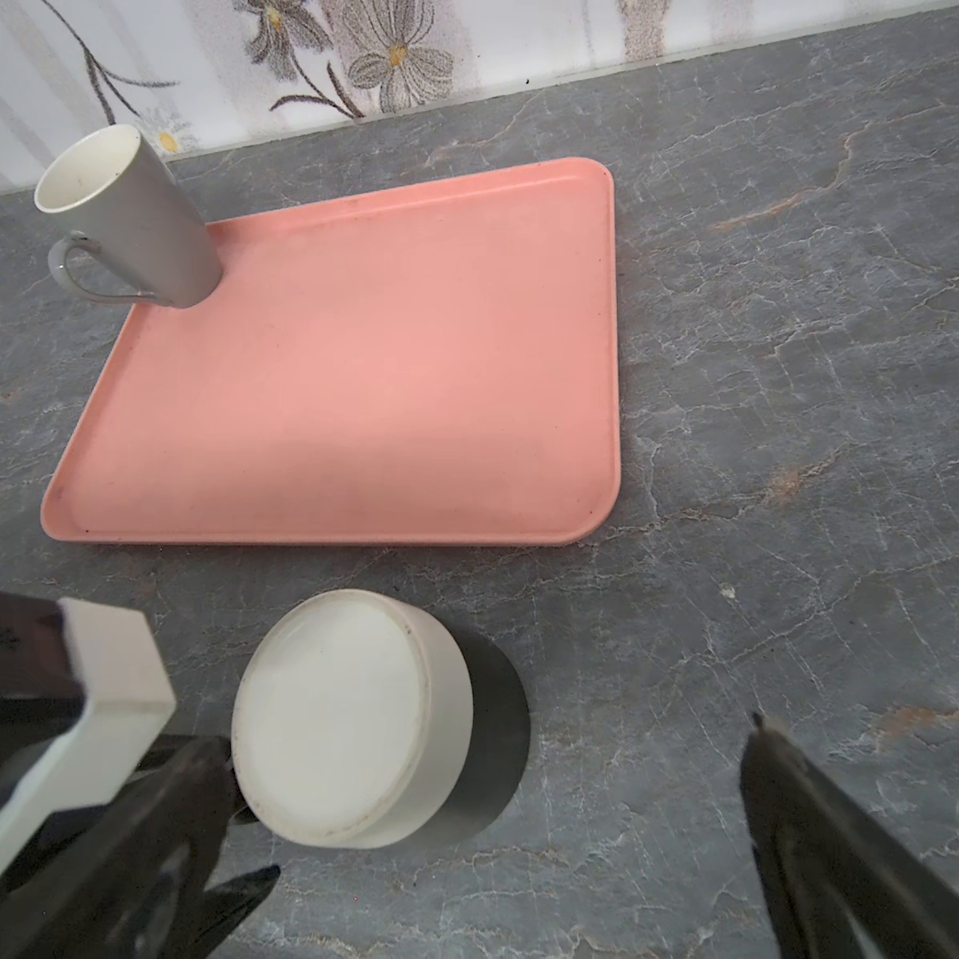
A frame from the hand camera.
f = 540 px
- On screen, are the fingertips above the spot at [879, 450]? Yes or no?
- No
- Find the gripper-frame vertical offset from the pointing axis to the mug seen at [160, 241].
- 4.6 cm up
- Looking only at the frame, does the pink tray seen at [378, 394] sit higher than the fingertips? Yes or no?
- Yes
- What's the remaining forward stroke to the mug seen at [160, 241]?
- 34.5 cm
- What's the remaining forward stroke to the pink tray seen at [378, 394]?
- 26.6 cm
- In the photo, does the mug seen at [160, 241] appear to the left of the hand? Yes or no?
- Yes
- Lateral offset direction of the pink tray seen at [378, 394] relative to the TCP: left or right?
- Left
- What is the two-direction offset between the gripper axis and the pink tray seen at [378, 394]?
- 6.2 cm to the left, 3.2 cm down
